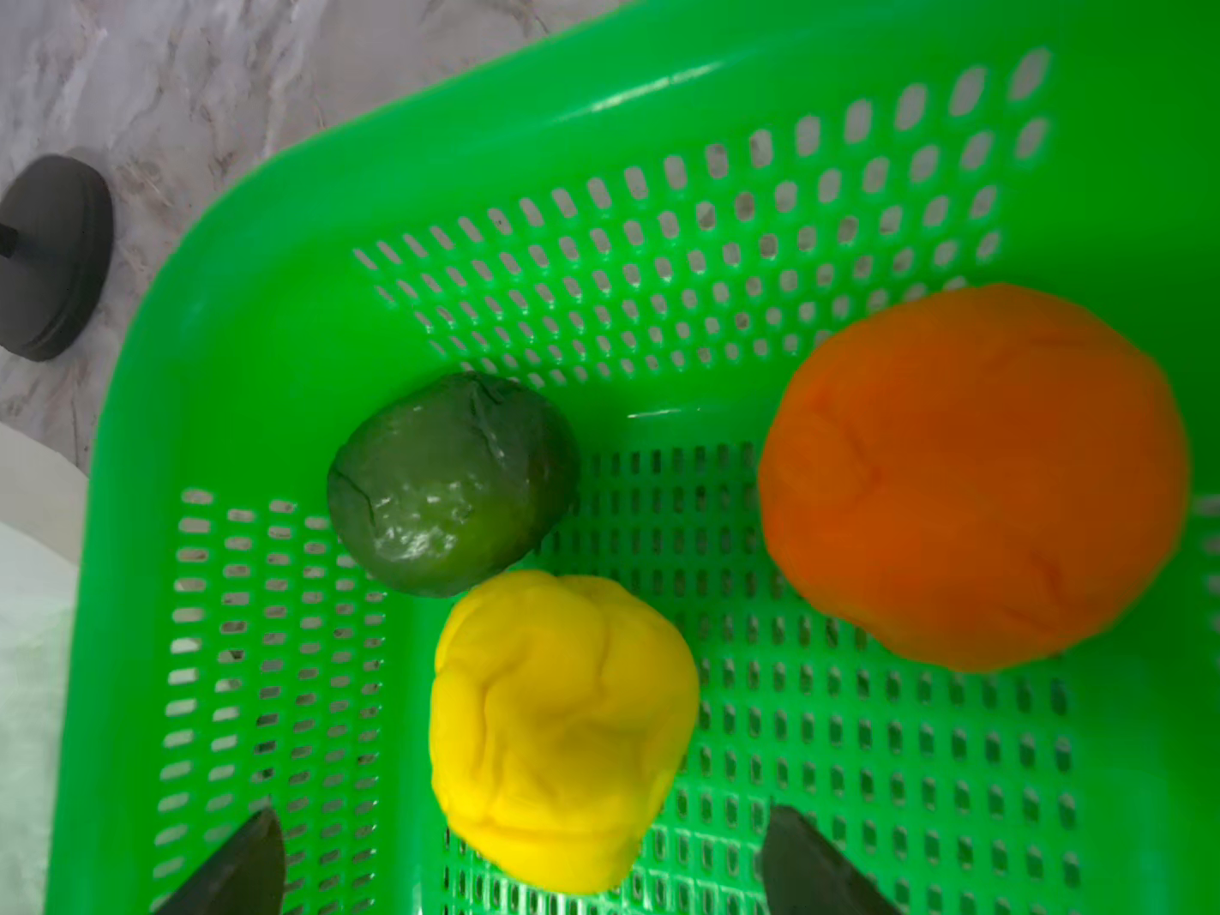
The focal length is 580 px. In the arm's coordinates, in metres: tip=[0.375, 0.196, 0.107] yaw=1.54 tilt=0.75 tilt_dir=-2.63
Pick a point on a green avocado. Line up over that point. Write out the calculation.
Green avocado: pixel (453, 473)
Where the gripper would land: (585, 796)
Gap right in the image ~ -0.038 m
Gap up in the image ~ 0.069 m
Image right, in the arm's axes = (cos(yaw), sin(yaw)) = (cos(1.54), sin(1.54)) = (0.031, 1.000)
Image up, in the arm's axes = (-sin(yaw), cos(yaw)) = (-1.000, 0.031)
Move = gap right * image right + gap up * image up = -0.038 * (0.031, 1.000) + 0.069 * (-1.000, 0.031) = (-0.070, -0.036) m
Target = tip + move = (0.375, 0.196) + (-0.070, -0.036) = (0.305, 0.160) m
Length of the move = sqrt((-0.070)**2 + (-0.036)**2) = 0.079 m
Lined up before the move (within 0.02 m)? 0.079 >= 0.02, so no
